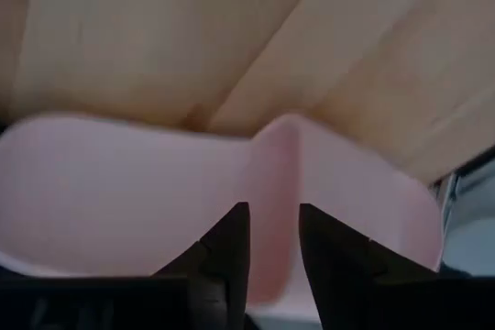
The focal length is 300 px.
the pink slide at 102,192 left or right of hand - Left.
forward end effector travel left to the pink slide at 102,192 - 39 millimetres.
